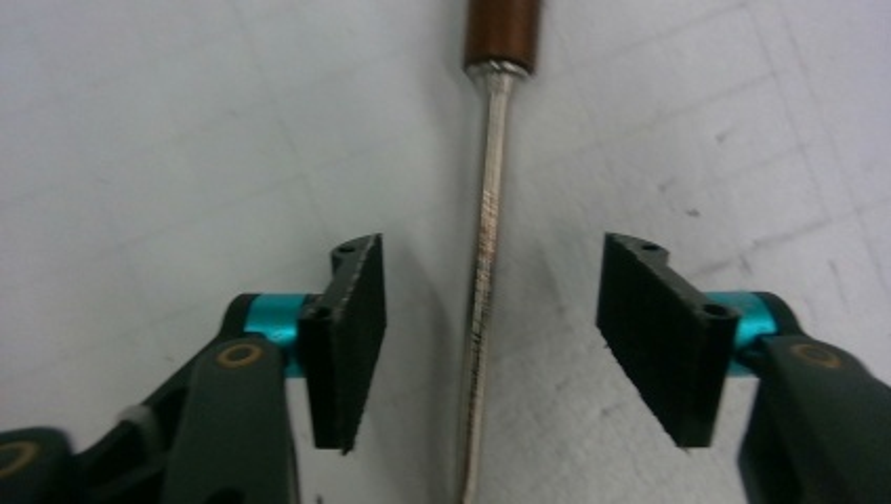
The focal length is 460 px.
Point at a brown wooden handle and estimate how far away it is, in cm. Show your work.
Location: (509, 47)
Edges: (468, 32), (537, 36)
Size in the image = sqrt((537 - 468)**2 + (36 - 32)**2) = 69 px
True size ~ 1.5 cm
Depth = focal length * true size / size in the image = 460 * 1.5 / 69 = 10.0 cm
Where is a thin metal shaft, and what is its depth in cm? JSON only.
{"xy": [499, 74], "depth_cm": 10.0}
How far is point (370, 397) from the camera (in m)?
0.11
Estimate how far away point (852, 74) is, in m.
0.11
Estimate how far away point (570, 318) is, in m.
0.11
